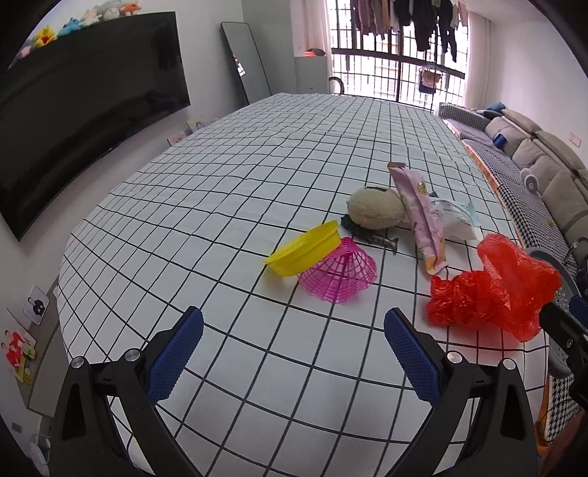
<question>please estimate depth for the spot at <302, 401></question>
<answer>It's about 14 cm away.</answer>
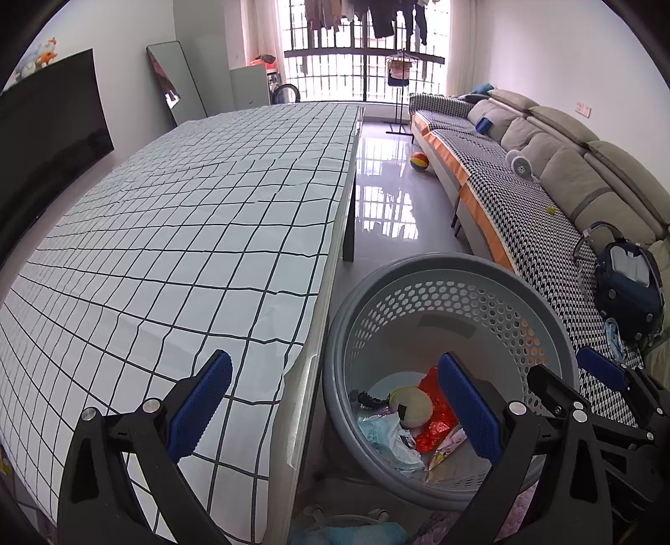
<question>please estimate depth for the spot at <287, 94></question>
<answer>It's about 269 cm away.</answer>
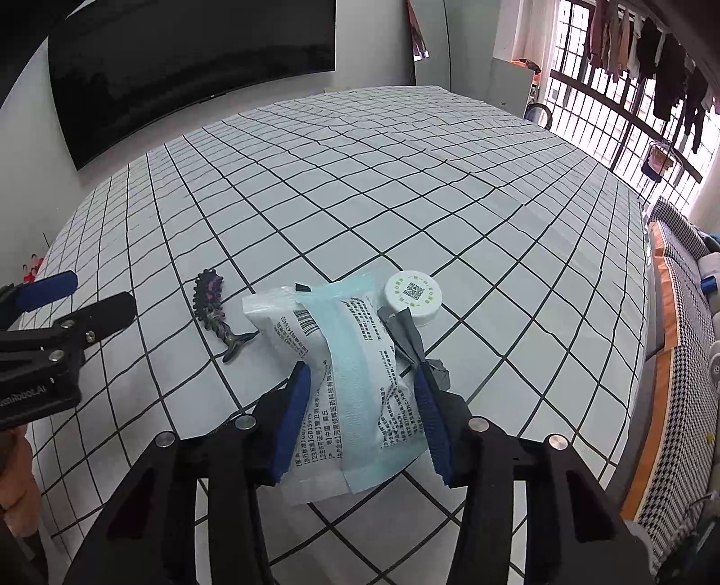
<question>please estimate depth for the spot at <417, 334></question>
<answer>It's about 15 cm away.</answer>
